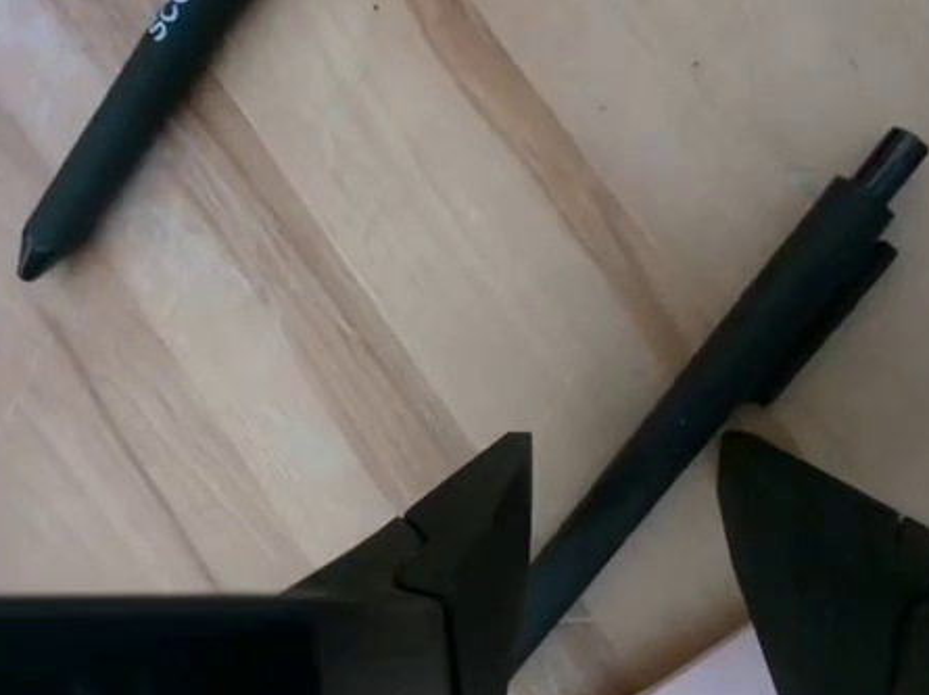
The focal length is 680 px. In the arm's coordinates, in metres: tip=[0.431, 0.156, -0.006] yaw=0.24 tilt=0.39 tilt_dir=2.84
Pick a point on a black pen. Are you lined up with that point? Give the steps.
Black pen: pixel (86, 184)
Spot straight below the gripper: (625, 457)
Offset right in the image: about -0.103 m
Offset up in the image: about 0.044 m
Image right, in the arm's axes = (cos(yaw), sin(yaw)) = (cos(0.24), sin(0.24)) = (0.971, 0.238)
Image up, in the arm's axes = (-sin(yaw), cos(yaw)) = (-0.238, 0.971)
Move = offset right * image right + offset up * image up = -0.103 * (0.971, 0.238) + 0.044 * (-0.238, 0.971) = (-0.110, 0.018) m
Target = tip + move = (0.431, 0.156) + (-0.110, 0.018) = (0.321, 0.174) m
Distance to move = sqrt((-0.110)^2 + 0.018^2) = 0.111 m
Lined up (within 0.02 m)? 0.111 >= 0.02, so no
